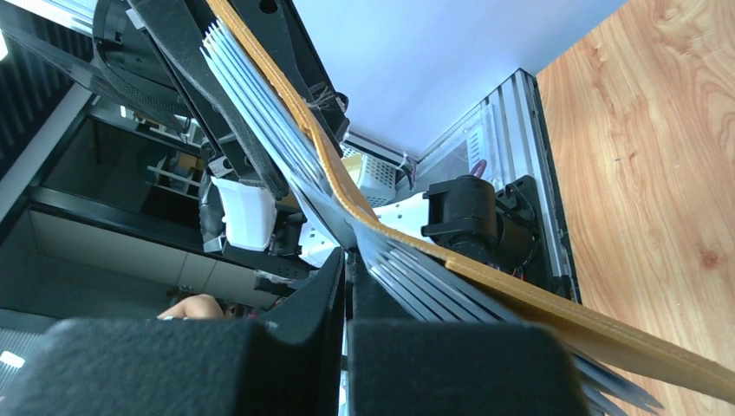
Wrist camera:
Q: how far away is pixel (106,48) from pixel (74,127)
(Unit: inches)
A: 177.2
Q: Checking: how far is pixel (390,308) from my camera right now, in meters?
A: 0.084
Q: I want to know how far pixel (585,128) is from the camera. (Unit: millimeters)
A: 456
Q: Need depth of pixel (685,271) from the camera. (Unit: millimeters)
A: 317
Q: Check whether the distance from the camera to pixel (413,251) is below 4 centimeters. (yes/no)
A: No.
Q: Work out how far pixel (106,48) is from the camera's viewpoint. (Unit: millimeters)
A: 239
